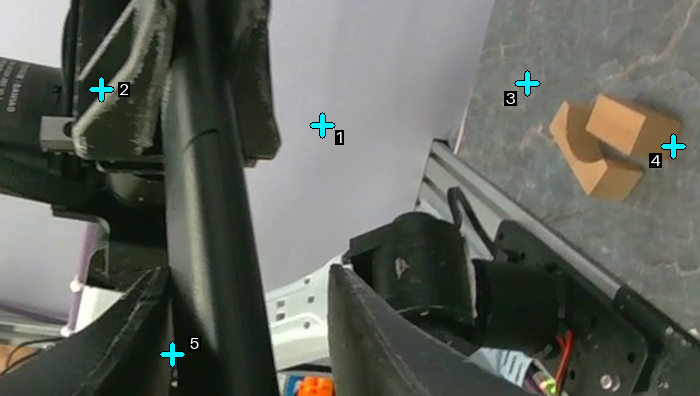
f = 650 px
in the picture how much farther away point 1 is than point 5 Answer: 60.3 cm
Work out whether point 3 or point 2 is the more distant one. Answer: point 3
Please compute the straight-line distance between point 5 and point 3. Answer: 51.4 cm
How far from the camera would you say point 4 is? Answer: 41.0 cm
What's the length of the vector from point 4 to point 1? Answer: 38.5 cm
